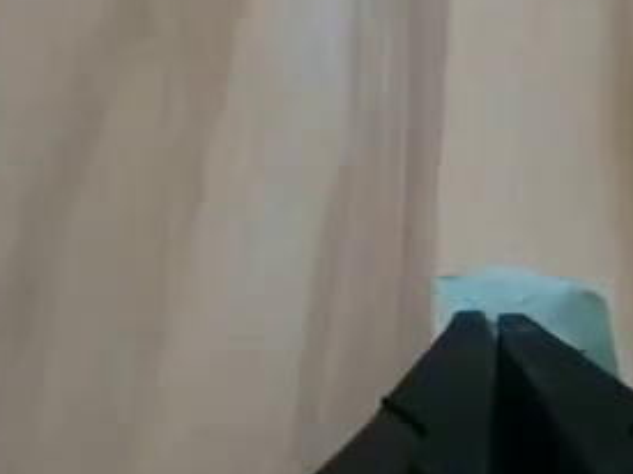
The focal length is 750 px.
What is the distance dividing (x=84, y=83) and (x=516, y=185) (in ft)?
0.289

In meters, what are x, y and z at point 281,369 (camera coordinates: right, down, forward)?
(-0.005, 0.022, 0.126)

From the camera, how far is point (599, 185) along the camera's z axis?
0.478 ft

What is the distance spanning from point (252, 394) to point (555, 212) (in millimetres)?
67

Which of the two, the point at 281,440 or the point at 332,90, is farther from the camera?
the point at 332,90

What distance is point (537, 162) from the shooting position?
0.484 ft

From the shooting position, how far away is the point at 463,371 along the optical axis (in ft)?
0.271

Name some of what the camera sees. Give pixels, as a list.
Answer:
- pale green sachet (532, 309)

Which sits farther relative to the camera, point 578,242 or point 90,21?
point 90,21

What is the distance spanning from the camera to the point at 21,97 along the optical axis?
15.1 cm

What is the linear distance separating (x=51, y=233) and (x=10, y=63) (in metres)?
0.041

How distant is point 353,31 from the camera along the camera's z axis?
16.3 centimetres

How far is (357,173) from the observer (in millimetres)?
145

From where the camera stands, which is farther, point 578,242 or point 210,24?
point 210,24

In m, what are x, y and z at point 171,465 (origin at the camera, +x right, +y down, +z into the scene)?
(-0.022, 0.035, 0.118)

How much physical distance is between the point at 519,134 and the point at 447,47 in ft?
0.088

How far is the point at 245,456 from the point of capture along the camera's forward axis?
0.119m

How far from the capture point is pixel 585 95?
15.7 cm
